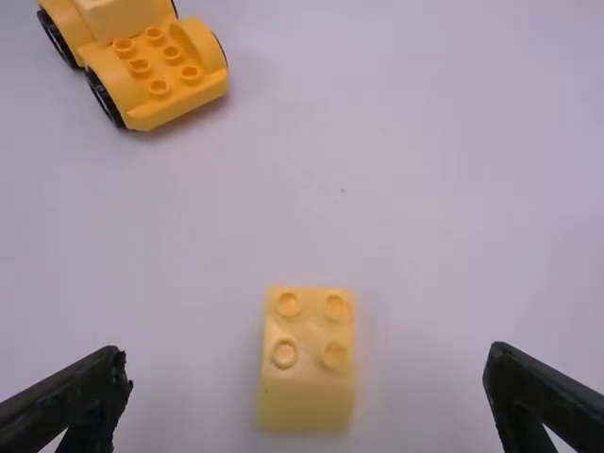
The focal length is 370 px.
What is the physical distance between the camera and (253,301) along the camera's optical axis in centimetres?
14.9

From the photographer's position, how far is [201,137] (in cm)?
18.3

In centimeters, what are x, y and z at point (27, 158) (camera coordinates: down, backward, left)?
(-3.3, -16.8, 12.6)

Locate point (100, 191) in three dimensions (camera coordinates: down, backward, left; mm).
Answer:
(-18, -164, 90)

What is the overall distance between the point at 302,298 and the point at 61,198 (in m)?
0.116

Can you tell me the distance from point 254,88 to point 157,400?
0.516ft

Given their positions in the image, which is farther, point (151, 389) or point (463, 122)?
point (463, 122)

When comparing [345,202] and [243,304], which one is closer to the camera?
[243,304]

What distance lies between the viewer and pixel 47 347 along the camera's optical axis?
0.438 feet

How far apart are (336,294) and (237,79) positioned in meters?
0.136

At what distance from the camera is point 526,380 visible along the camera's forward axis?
77 mm

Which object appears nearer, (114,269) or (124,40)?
(114,269)

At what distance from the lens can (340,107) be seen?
0.661 ft

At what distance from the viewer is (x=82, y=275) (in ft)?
0.481

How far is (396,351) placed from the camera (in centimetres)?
14.6

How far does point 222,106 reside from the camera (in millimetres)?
193

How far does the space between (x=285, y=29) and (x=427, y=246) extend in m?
0.158
